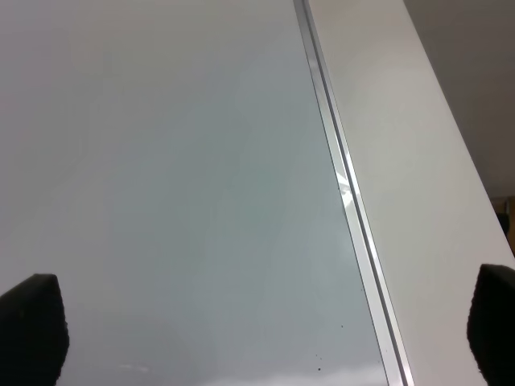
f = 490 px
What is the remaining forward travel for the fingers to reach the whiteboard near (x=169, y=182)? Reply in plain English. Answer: It's 31.5 centimeters.
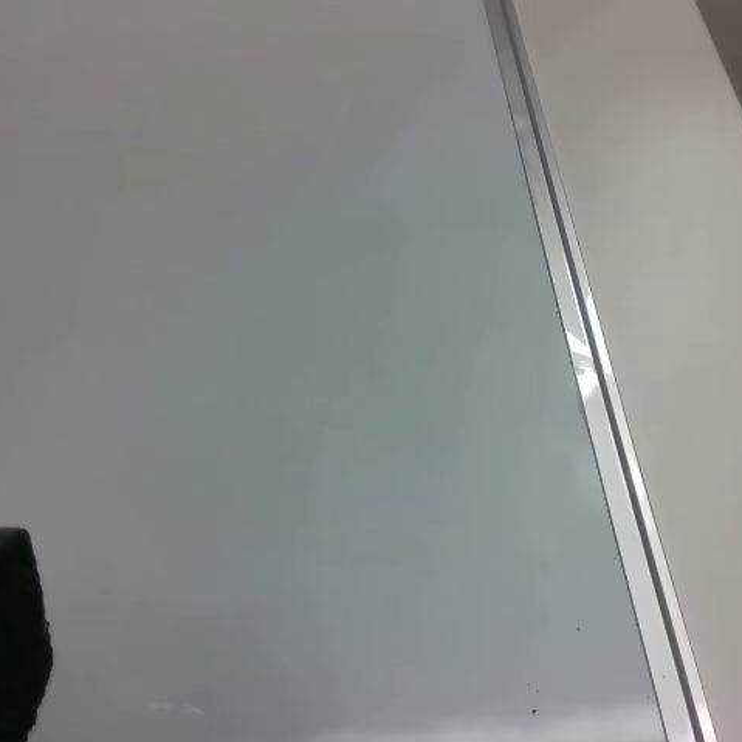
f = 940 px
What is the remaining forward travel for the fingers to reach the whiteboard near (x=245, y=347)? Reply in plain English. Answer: It's 31.8 centimeters.
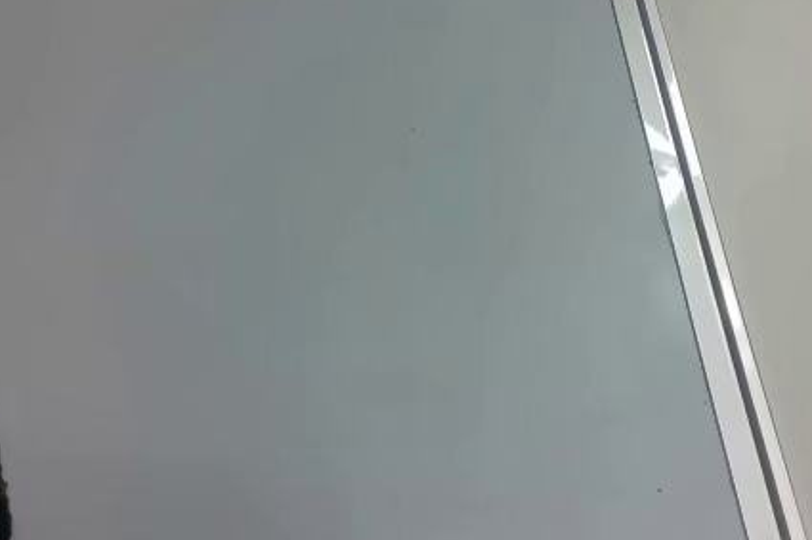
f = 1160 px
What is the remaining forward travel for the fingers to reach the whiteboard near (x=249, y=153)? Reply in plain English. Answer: It's 31.4 centimeters.
